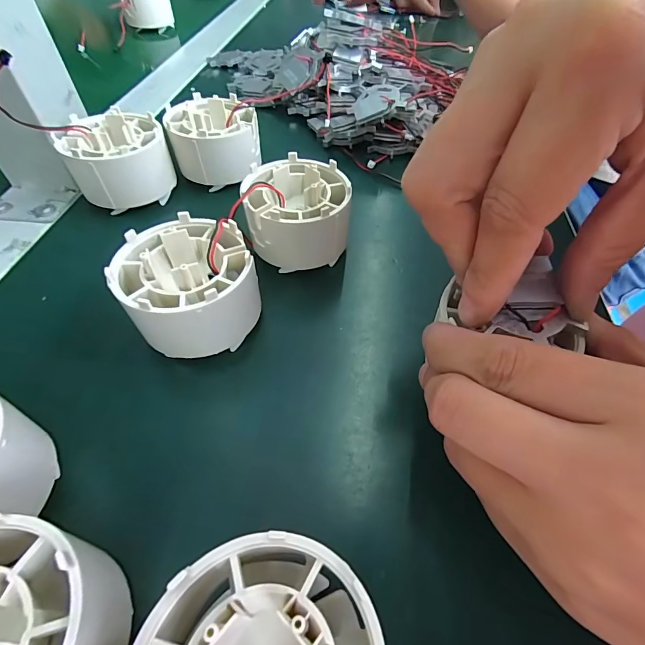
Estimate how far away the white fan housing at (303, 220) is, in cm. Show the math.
Endpoints: (294, 152), (294, 272)
Physical size: about 6.0 cm
Size in the image = 272 - 152 = 120 px
Focal length: about 390 px
Distance = focal length * physical size / size in the image = 390 * 6.0 / 120 = 19.5 cm
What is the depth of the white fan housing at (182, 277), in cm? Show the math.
Endpoints: (106, 284), (259, 284)
Physical size: about 6.3 cm
Size in the image = 259 - 106 = 153 px
Distance = focal length * physical size / size in the image = 390 * 6.3 / 153 = 16.1 cm
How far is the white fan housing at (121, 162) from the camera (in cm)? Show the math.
Endpoints: (63, 162), (163, 131)
Physical size: about 6.0 cm
Size in the image = sqrt((163 - 63)^2 + (162 - 131)^2) = 105 px
Distance = focal length * physical size / size in the image = 390 * 6.0 / 105 = 22.3 cm
